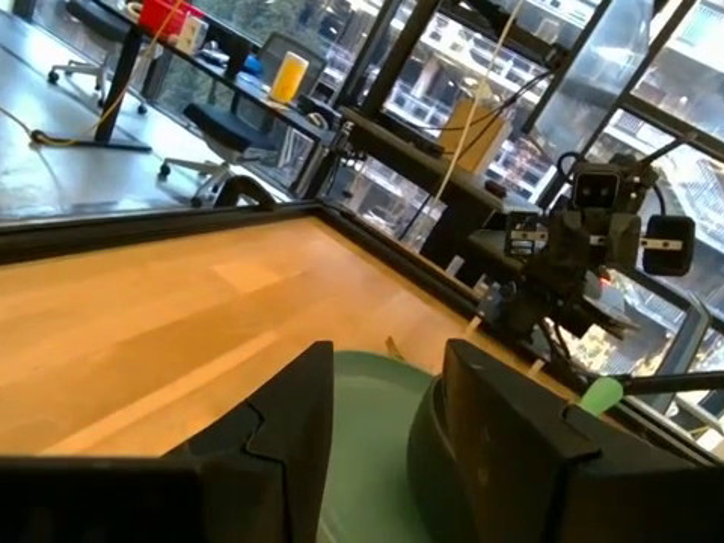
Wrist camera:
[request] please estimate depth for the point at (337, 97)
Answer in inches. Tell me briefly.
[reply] 140 in or so.
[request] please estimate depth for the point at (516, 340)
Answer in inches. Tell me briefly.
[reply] 29 in or so.
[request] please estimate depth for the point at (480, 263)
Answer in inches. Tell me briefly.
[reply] 42 in or so.
